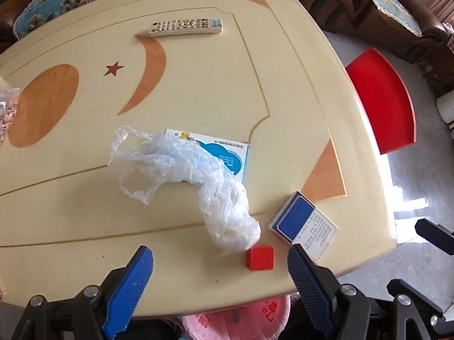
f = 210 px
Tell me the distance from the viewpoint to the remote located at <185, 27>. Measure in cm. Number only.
30.2
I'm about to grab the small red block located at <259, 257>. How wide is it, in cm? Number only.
3.3
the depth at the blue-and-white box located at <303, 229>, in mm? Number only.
256
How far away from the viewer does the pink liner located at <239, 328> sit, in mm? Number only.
526
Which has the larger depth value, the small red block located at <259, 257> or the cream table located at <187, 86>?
cream table
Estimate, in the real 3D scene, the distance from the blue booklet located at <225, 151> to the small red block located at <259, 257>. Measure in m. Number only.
0.136
